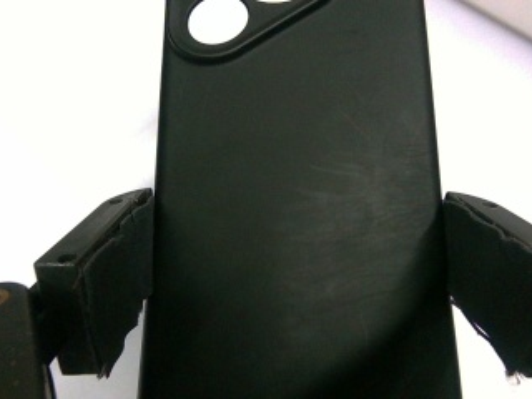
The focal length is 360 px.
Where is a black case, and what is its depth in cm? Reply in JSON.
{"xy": [300, 310], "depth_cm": 8.4}
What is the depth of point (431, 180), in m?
0.088
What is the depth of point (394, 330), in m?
0.083
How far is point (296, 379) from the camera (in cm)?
8.2
